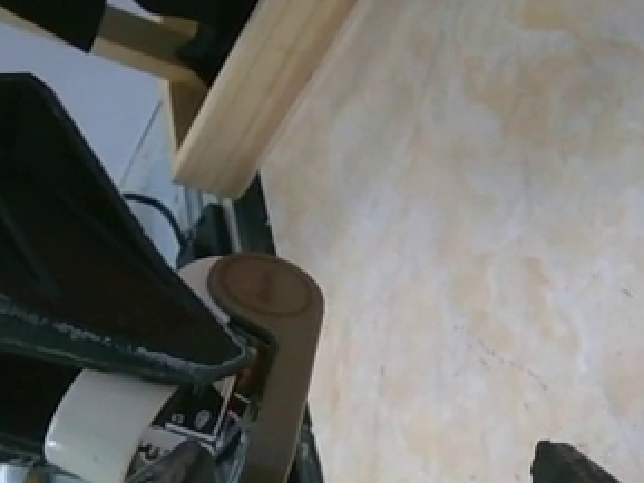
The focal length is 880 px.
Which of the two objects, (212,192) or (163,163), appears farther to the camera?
(163,163)

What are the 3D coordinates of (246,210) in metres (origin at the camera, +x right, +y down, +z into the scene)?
(-0.052, -0.020, 0.627)

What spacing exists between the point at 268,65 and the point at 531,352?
0.292 metres

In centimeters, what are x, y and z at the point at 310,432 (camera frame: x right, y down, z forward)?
(-0.6, 10.7, 48.3)

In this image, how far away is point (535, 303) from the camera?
349 mm

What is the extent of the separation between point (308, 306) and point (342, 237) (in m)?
0.307

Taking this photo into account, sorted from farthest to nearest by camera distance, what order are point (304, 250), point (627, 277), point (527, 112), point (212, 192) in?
point (212, 192)
point (304, 250)
point (527, 112)
point (627, 277)

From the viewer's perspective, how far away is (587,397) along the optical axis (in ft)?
1.023

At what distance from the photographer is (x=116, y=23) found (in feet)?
2.112

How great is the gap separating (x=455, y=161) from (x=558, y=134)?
0.069 m

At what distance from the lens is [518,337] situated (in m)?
0.353

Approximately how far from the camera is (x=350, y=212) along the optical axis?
501mm

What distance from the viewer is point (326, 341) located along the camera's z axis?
0.491 metres

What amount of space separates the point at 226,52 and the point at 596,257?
1.116 ft

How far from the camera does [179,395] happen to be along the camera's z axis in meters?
0.161

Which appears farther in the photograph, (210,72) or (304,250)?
(210,72)

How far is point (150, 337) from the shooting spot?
15.7cm

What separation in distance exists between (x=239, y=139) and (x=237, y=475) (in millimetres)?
466

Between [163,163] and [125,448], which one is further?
[163,163]

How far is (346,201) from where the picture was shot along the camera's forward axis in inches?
20.04

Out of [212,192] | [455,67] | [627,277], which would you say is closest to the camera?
[627,277]

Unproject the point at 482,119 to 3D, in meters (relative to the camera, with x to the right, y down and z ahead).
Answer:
(0.075, -0.056, 0.411)

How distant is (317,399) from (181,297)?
0.327 m
